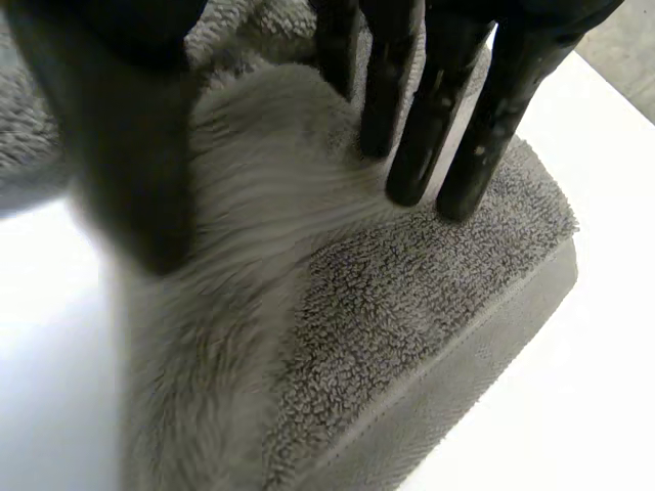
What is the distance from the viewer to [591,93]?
53.5 cm

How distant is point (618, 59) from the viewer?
1.987 feet

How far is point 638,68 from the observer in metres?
0.589

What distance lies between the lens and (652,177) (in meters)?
0.459

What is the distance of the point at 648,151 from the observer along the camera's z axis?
1.629 feet

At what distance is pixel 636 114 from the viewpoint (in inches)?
21.89

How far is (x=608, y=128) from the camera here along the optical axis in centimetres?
49.0
